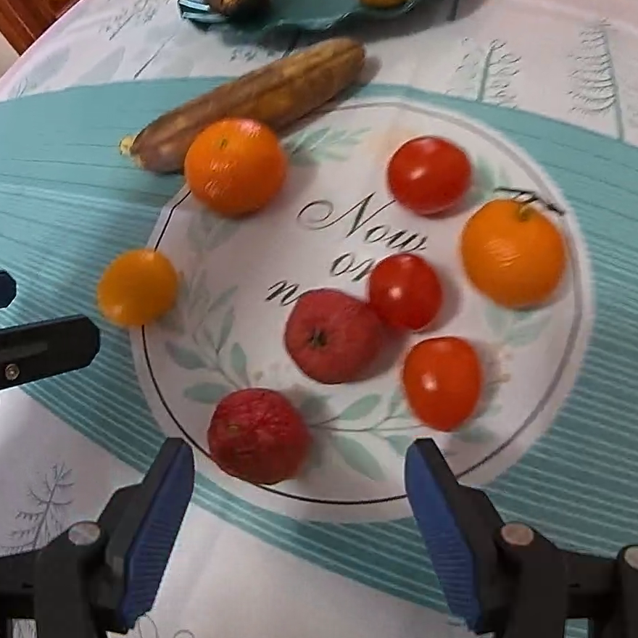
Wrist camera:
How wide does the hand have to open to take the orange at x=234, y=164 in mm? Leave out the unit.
44

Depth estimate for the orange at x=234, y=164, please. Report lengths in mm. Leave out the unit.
175

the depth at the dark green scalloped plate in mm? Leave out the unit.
267

